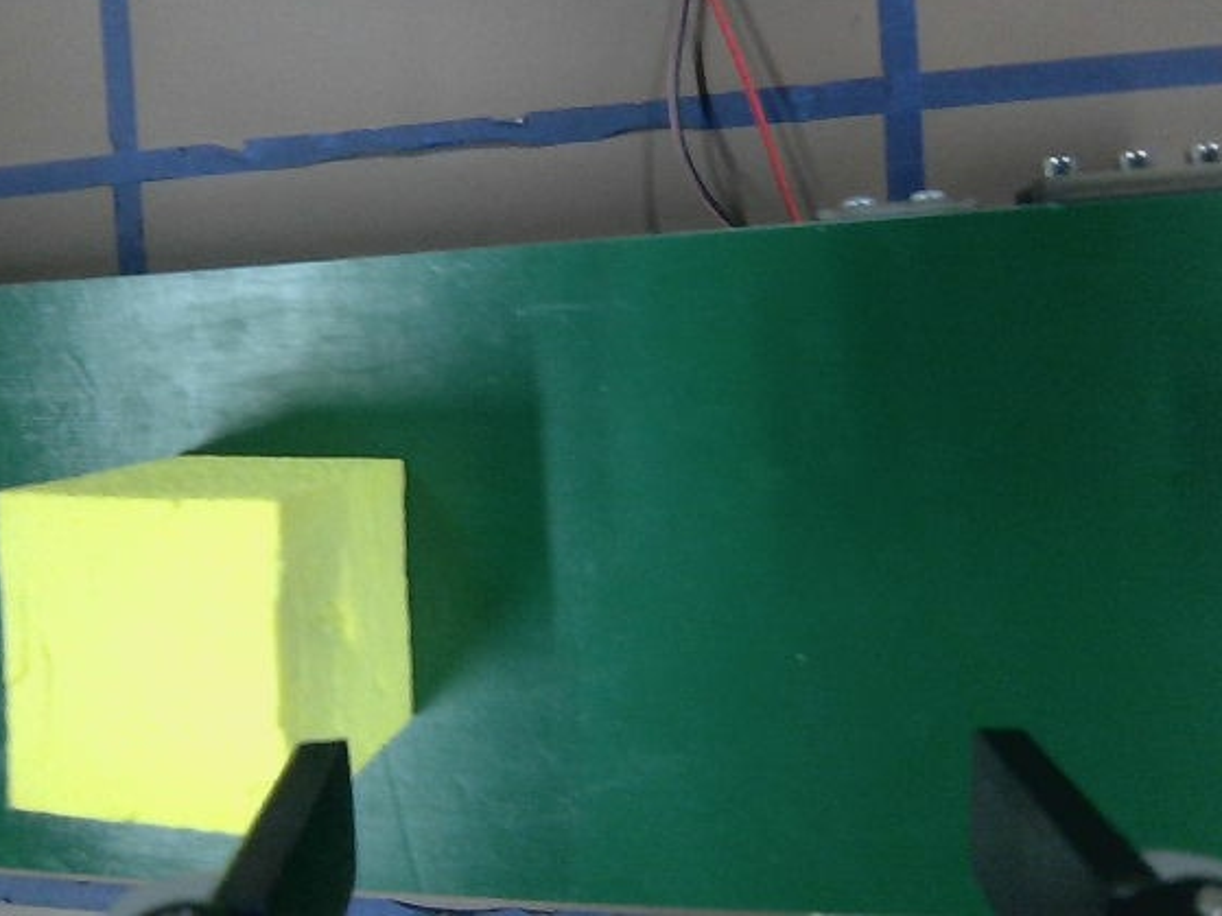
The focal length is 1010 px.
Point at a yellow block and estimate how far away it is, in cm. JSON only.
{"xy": [208, 608], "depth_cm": 18.7}
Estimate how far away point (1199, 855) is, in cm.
20.8
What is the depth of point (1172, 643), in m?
0.207
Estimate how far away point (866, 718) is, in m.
0.219
